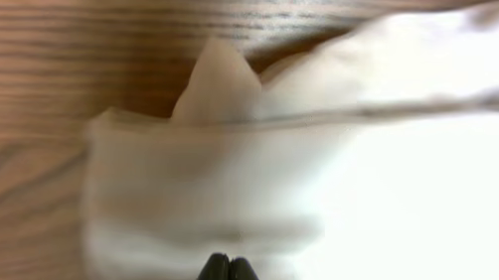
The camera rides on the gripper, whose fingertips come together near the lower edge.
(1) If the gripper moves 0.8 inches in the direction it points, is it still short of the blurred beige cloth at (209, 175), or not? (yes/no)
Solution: Yes
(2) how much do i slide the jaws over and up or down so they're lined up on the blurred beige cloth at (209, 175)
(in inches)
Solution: 0.3 left, 0.3 up
